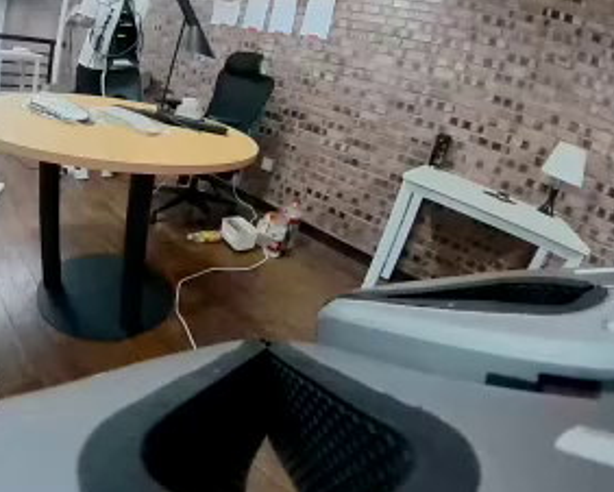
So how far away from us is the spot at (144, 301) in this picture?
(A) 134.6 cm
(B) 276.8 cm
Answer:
A
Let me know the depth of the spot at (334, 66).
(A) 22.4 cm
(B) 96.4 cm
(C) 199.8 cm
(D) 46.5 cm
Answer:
C
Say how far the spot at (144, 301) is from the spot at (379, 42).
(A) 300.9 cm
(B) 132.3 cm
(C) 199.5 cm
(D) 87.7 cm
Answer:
C
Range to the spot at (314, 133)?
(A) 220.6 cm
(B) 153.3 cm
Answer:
A
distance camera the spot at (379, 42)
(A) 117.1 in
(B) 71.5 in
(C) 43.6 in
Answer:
B
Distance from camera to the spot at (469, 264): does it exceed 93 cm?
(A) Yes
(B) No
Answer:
A
